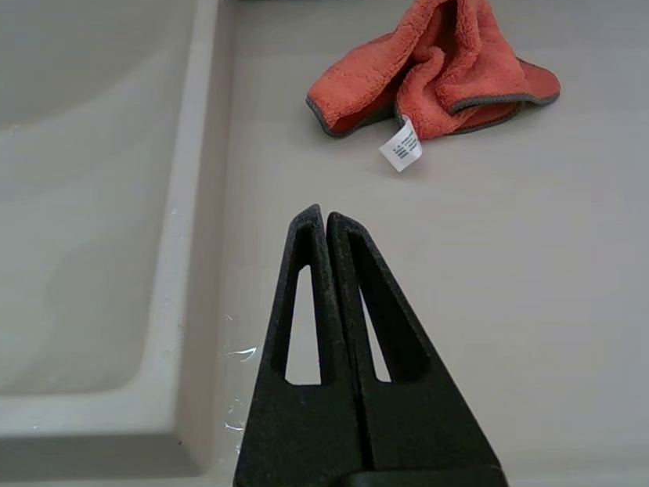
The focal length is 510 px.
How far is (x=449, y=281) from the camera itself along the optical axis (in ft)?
0.892

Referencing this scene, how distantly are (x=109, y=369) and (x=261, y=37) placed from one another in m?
0.263

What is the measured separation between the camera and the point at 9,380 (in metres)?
0.285

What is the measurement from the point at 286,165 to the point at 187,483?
187 mm

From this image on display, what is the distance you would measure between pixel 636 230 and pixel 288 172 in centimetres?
20.1

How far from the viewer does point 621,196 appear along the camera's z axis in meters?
0.304

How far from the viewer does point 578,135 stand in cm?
33.1

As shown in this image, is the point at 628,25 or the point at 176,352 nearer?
the point at 176,352

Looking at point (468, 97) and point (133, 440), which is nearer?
point (133, 440)

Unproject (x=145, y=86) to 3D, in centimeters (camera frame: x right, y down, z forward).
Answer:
(-13.2, -11.5, 36.3)

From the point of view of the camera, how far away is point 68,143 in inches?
14.89

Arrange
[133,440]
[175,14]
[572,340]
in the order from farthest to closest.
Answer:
[175,14] > [572,340] > [133,440]

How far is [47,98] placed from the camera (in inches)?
15.05

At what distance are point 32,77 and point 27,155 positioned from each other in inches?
2.36

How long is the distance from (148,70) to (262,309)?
0.215 metres

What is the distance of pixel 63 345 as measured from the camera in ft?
0.962

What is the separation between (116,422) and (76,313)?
0.146 meters

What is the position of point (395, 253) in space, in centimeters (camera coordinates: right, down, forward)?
(3.9, 0.6, 28.2)

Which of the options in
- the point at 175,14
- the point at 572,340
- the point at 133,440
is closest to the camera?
the point at 133,440

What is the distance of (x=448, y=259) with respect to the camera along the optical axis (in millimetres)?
279

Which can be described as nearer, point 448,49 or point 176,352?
point 176,352

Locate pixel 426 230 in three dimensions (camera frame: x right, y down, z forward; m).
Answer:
(0.057, -0.007, 0.290)

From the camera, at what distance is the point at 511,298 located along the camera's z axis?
267 mm
